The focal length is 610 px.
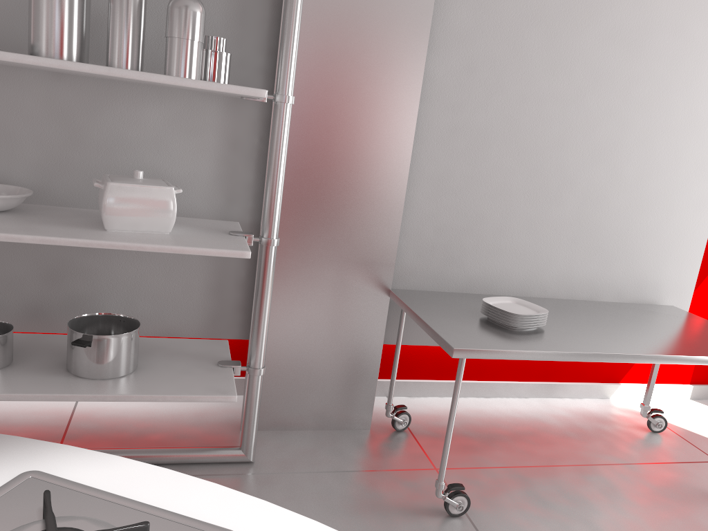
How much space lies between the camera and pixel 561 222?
292 centimetres

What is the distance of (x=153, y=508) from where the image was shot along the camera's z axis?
2.41ft

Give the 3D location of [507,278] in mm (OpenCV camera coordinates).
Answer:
(730, 64, 2924)

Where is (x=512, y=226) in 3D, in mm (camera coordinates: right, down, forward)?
(740, -182, 2861)

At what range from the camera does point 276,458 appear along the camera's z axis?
251 centimetres

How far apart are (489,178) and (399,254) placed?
1.75 feet

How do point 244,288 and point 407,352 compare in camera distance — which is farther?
point 407,352

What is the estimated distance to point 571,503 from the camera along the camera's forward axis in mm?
2477

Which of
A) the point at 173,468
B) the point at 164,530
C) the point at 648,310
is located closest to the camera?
the point at 164,530

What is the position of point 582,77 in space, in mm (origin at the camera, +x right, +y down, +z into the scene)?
(1029, -848, 2761)

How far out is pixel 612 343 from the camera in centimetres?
235

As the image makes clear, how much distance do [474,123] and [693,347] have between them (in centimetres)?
128

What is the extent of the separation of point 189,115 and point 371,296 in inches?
41.8

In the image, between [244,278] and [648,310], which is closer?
[244,278]

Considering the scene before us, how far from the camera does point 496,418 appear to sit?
3157mm

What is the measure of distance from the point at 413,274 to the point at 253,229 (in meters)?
0.76

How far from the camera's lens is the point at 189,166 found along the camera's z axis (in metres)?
2.43

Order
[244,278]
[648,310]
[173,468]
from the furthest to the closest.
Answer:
[648,310], [244,278], [173,468]

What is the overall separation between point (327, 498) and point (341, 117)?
148 centimetres

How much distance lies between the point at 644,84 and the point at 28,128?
264 cm

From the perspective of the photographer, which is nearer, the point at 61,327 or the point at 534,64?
the point at 61,327

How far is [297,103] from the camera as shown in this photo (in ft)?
7.90

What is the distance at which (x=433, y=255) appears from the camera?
2796 millimetres
